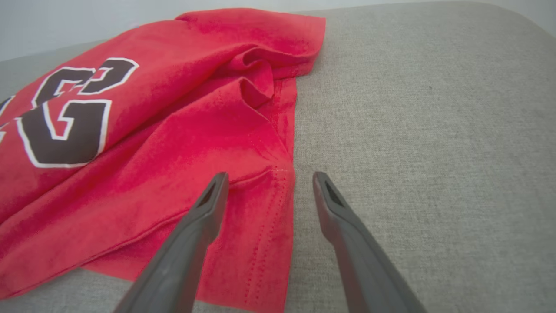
Q1. Work out how far the surface at (217, 33) is from the camera's viewpoint.
A1. about 17 centimeters

Q2. Give an estimate of the distance between the surface at (360, 236) and the surface at (44, 277).
A2. about 16 centimeters

Q3. Determine whether the surface at (44, 277) is positioned farther from the camera than the surface at (290, 20). Answer yes or no.
A3. no

Q4. Determine the distance from the surface at (425, 122) to the surface at (366, 104).
A4. about 4 centimeters

Q5. Camera-to-surface at (366, 104) range?
A5. about 15 centimeters

Q6. is the surface at (425, 122) nearer to camera compared to the surface at (360, 236)
Answer yes or no.
A6. no

